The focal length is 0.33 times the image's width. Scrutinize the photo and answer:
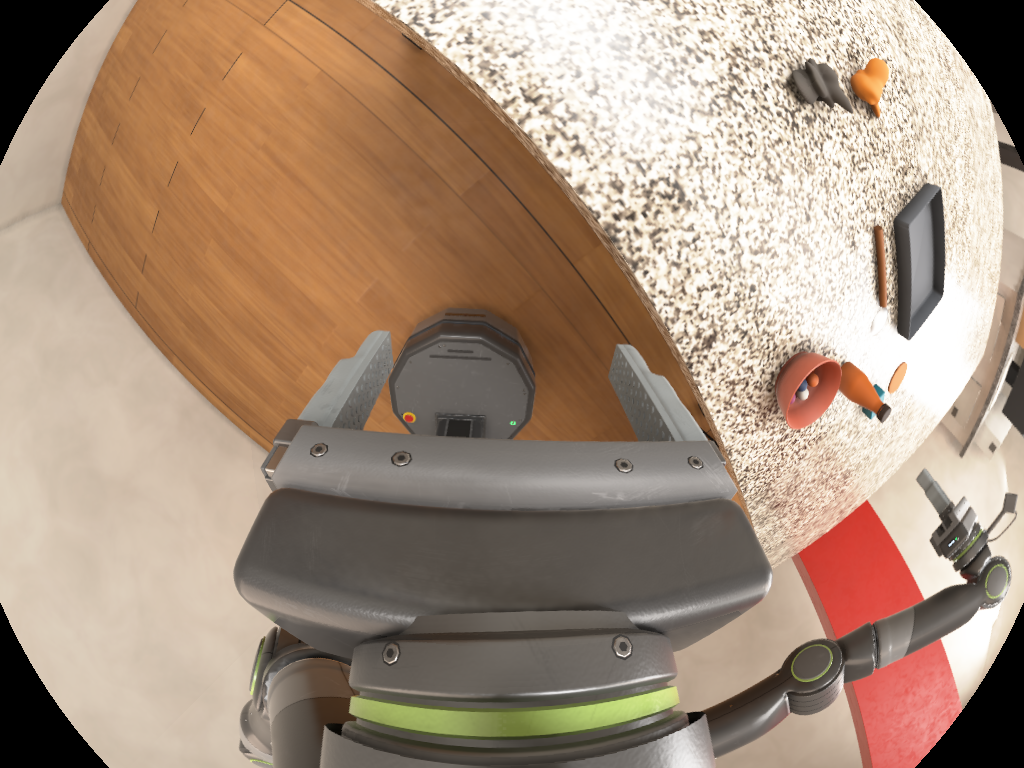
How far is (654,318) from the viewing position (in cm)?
35.9

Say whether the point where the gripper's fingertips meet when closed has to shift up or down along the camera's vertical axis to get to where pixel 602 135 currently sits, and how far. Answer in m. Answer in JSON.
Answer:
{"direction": "up", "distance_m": 0.193}

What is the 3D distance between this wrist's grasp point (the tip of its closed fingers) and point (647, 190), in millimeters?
215

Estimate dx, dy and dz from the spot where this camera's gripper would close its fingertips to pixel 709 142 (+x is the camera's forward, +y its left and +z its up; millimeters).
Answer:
(51, -186, 207)

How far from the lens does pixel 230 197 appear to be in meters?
0.868

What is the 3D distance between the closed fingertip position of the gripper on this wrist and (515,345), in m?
0.942

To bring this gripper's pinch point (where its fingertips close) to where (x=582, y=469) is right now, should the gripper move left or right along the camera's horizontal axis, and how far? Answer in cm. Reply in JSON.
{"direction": "right", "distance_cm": 2.0}

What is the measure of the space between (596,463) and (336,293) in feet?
4.395

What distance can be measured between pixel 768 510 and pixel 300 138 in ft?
5.861

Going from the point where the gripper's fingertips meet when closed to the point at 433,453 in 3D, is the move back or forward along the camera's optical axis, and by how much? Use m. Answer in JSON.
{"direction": "back", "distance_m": 0.091}

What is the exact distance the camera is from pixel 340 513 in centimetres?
5.5

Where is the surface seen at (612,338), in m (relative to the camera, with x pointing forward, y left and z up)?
(1.303, -0.405, 0.183)

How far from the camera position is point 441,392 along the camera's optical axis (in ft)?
3.633

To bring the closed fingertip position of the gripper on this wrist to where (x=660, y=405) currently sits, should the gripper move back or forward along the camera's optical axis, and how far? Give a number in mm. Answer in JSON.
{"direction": "back", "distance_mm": 45}

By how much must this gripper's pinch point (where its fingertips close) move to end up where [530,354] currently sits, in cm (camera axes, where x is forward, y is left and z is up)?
(117.1, -7.8, 10.3)

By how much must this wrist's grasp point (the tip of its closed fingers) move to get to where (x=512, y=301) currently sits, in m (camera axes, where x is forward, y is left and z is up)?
(1.046, -0.006, 0.289)

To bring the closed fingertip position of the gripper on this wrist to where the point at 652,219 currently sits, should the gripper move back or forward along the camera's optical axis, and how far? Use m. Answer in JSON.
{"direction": "forward", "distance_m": 0.097}

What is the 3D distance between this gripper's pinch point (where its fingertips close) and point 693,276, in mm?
243

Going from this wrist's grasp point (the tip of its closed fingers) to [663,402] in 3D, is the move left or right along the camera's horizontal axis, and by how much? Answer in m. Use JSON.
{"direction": "right", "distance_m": 0.062}

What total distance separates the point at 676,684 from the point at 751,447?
3.175 meters
